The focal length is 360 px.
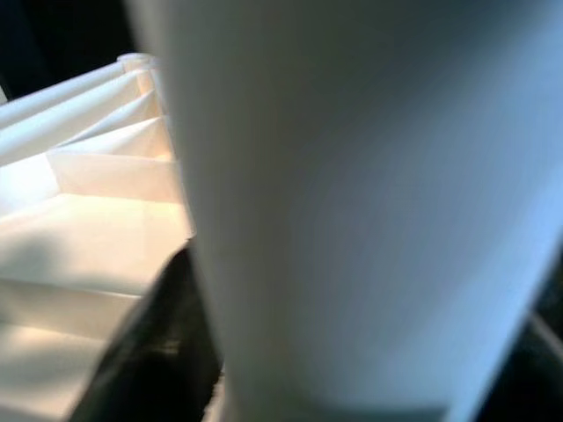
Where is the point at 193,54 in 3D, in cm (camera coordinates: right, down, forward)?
(-1.0, -1.7, 4.0)

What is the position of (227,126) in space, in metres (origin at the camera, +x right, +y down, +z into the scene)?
(-0.006, -0.009, 0.040)

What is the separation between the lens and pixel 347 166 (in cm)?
3.8

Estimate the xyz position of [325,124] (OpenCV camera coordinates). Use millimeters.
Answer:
(4, -9, 37)

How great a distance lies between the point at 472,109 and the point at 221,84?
0.089ft

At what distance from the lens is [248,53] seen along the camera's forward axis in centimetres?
3.6

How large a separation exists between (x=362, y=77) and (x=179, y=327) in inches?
1.91

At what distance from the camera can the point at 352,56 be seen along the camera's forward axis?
3.5 cm

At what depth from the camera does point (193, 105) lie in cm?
4.2

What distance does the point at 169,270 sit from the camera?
0.205ft

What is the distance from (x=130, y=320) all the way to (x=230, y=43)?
0.047 m

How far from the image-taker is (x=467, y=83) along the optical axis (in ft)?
0.121

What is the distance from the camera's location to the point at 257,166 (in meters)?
0.040

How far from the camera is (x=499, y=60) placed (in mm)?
37

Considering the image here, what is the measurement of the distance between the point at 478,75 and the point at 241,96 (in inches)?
0.99

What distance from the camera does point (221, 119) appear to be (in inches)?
1.58
